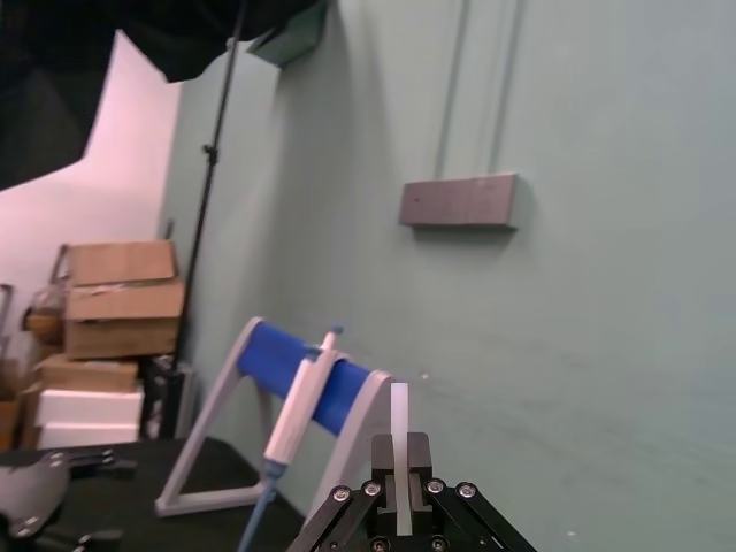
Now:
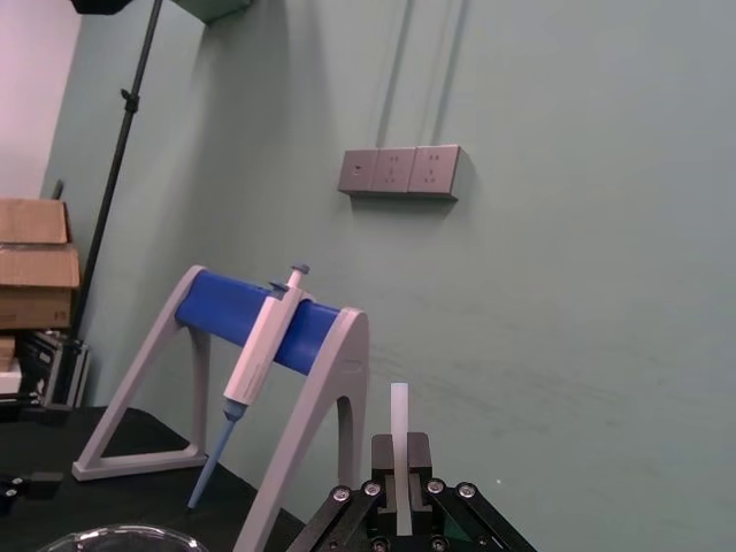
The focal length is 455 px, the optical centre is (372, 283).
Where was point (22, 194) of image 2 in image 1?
[138, 237]
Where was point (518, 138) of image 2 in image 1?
[578, 161]
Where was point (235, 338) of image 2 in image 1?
[282, 393]
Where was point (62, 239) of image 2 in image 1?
[170, 274]
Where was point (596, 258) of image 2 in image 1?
[671, 290]
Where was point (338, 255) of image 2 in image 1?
[403, 288]
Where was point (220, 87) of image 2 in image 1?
[293, 127]
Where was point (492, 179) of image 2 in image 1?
[552, 206]
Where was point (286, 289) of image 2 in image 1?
[320, 351]
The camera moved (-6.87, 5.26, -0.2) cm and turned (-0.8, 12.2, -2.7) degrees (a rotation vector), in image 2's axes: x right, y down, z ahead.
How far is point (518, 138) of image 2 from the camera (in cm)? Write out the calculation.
Same point in image 1: (578, 161)
Lens distortion: small
Without the rotation = (578, 161) rotated by (0.8, -12.2, 2.7) degrees = (476, 170)
Disparity in x = 476 - 518 = -42 px
Pixels from centre = 476 - 372 = 104 px
Depth = (focal length × move right - pixels from centre × move ahead) / disparity = (455 × (-6.87) - 104 × (-0.2)) / (-42) = (-3125.85 - (-20.8)) / (-42) = -3105.05 / (-42) = 73.9 cm
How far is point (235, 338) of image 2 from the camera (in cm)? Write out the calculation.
Same point in image 1: (282, 393)
Lens distortion: small
Without the rotation = (282, 393) rotated by (0.8, -12.2, 2.7) degrees = (170, 387)
Disparity in x = 170 - 235 = -65 px
Pixels from centre = 170 - 372 = -202 px
Depth = (focal length × move right - pixels from centre × move ahead) / disparity = (455 × (-6.87) - (-202) × (-0.2)) / (-65) = (-3125.85 - 40.4) / (-65) = -3166.25 / (-65) = 48.7 cm
